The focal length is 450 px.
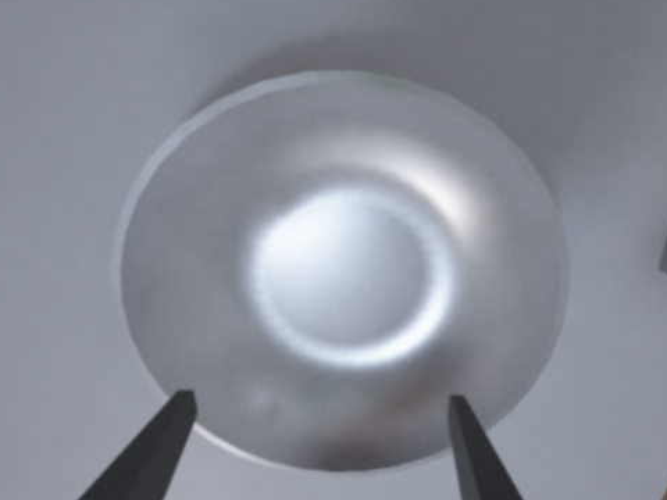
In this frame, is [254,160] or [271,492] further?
[271,492]

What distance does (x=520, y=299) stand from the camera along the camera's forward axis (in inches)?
6.28

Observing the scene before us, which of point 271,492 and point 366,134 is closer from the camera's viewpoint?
point 366,134

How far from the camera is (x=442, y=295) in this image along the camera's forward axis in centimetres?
18.0

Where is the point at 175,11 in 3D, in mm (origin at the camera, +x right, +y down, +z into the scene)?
(-50, -75, 151)

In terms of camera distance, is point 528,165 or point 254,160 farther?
point 254,160

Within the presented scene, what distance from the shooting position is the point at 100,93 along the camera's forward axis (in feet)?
0.53

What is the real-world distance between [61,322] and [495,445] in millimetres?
204

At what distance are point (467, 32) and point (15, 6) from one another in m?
0.14

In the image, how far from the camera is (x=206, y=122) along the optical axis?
0.13m

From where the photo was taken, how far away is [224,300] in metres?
0.18

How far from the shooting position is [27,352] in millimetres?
203

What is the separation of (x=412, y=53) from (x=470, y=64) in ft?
0.07

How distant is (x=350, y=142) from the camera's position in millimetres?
152

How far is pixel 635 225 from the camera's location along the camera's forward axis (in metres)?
0.17

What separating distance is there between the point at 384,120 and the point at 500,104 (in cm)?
4.6

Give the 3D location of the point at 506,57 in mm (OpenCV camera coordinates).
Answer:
(58, -64, 151)
